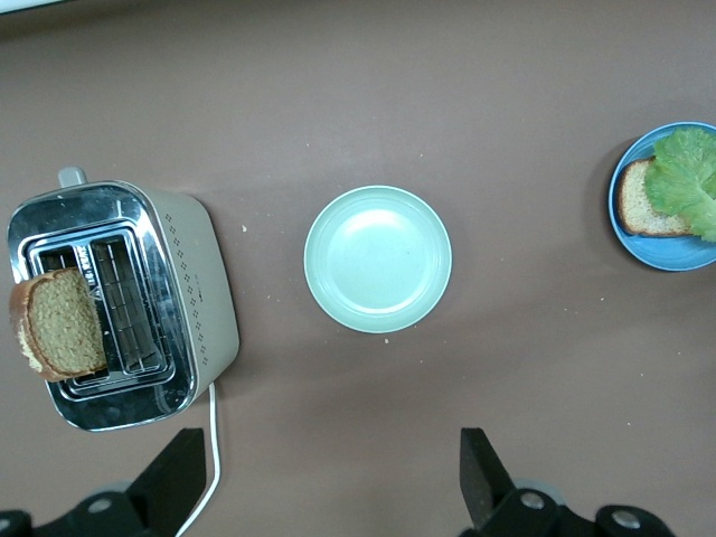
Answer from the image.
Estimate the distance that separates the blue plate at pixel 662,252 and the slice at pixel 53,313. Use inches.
29.1 in

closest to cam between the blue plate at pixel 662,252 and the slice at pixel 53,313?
The slice

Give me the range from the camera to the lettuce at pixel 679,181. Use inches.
22.0 in

